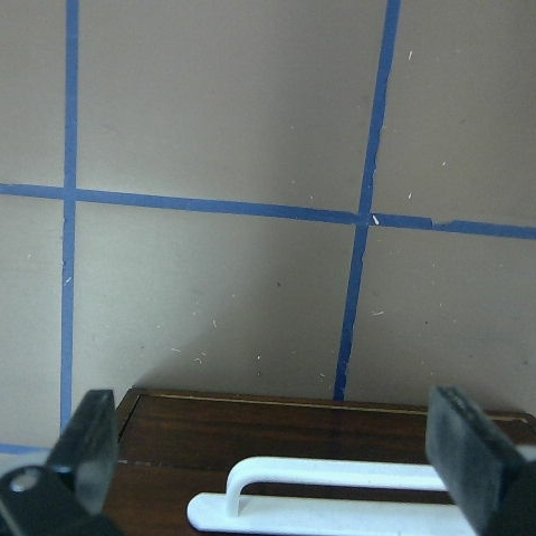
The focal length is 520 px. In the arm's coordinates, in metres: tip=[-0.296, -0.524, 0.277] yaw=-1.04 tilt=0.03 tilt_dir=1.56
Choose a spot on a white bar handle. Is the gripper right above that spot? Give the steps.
White bar handle: pixel (264, 468)
Going straight down, the gripper lands at: (266, 251)
Offset right in the image ≈ -0.002 m
Offset up in the image ≈ -0.095 m
Image right, in the arm's axes = (cos(yaw), sin(yaw)) = (cos(-1.04), sin(-1.04)) = (0.506, -0.862)
Image up, in the arm's axes = (-sin(yaw), cos(yaw)) = (0.862, 0.506)
Move = offset right * image right + offset up * image up = -0.002 * (0.506, -0.862) + (-0.095) * (0.862, 0.506) = (-0.083, -0.046) m
Target = tip + move = (-0.296, -0.524) + (-0.083, -0.046) = (-0.379, -0.570) m
Distance to move = sqrt((-0.083)^2 + (-0.046)^2) = 0.095 m
Lined up (within 0.02 m)? 0.095 >= 0.02, so no
